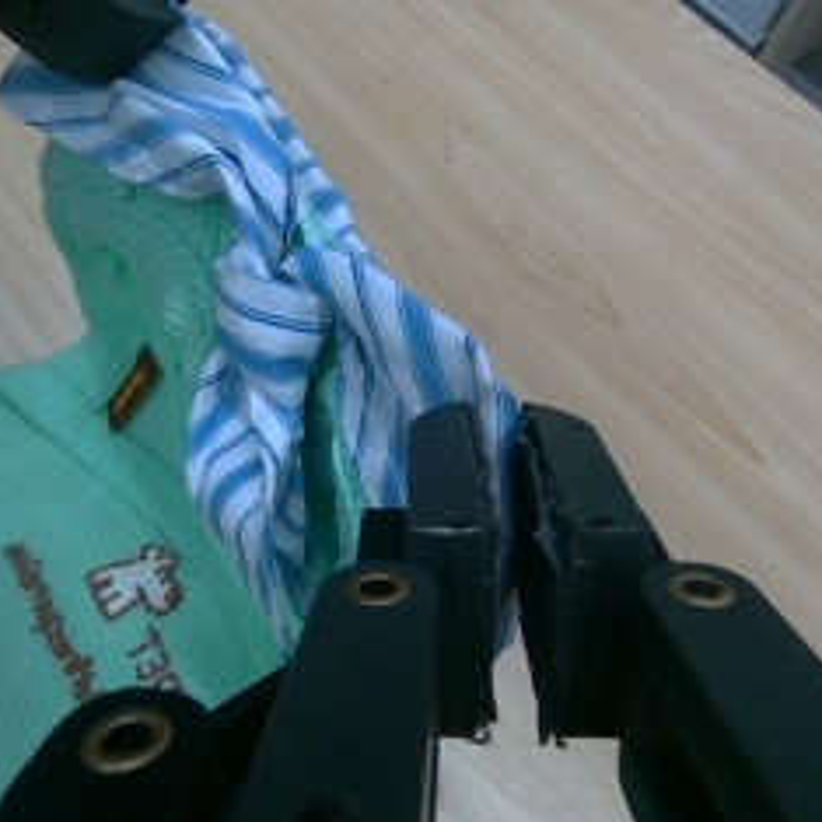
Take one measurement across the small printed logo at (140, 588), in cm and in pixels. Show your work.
Actual span ≈ 1.6 cm
Opposite edges: (126, 559), (150, 610)
Span in pixels = √((150 - 126)² + (610 - 559)²) = 56 px
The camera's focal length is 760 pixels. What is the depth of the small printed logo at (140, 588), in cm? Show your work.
Distance from the camera = focal length × actual span / span in pixels = 760 × 1.6 / 56 = 21.7 cm
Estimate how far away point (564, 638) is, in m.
0.07
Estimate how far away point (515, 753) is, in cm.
21.1
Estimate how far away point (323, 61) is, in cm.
33.3
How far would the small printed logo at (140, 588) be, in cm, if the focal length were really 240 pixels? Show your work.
Distance from the camera = focal length × actual span / span in pixels = 240 × 1.6 / 56 = 6.9 cm
